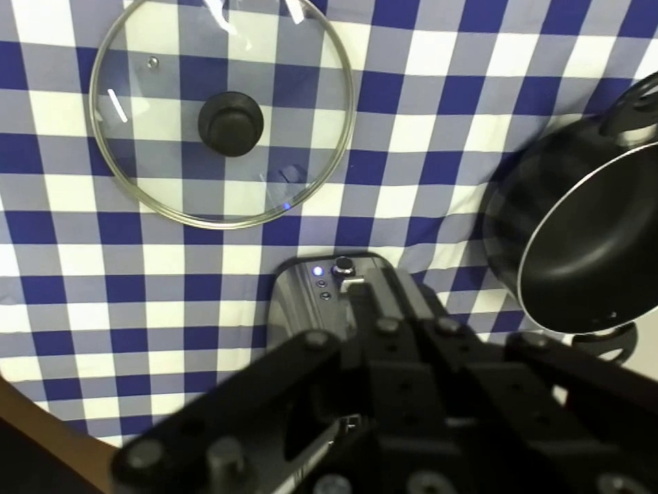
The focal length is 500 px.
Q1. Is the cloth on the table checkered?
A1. Yes, it is

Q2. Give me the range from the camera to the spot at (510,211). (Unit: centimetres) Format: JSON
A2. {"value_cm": 54.0}

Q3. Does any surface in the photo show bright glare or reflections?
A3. Yes, the glass lid

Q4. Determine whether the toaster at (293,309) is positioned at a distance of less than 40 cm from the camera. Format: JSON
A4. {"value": false}

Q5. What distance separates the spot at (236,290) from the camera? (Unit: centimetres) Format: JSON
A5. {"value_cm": 58.9}

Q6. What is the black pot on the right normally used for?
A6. It is normally used for cooking food on a stove.

